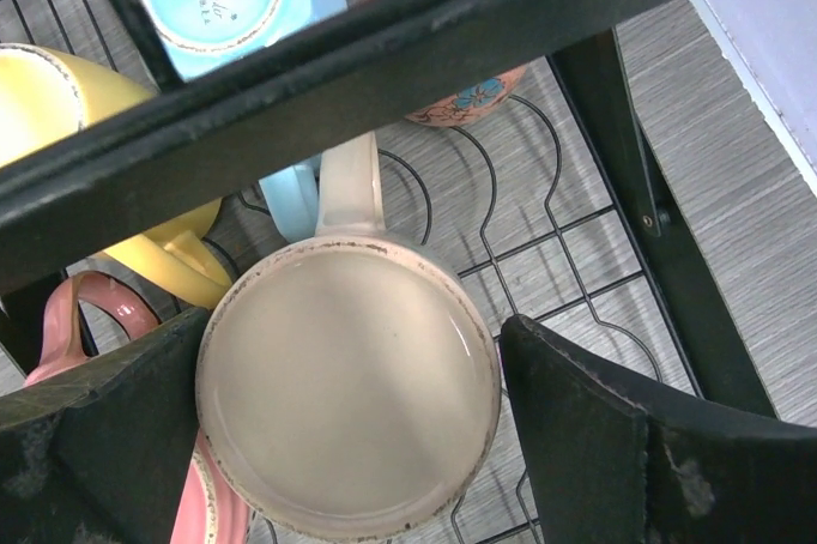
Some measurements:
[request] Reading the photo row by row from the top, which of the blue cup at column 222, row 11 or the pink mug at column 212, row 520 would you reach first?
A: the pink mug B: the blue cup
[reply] B
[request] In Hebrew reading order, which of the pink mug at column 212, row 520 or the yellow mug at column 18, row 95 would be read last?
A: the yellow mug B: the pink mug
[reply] A
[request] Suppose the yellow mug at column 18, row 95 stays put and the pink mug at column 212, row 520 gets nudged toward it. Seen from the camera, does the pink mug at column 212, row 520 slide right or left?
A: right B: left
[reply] B
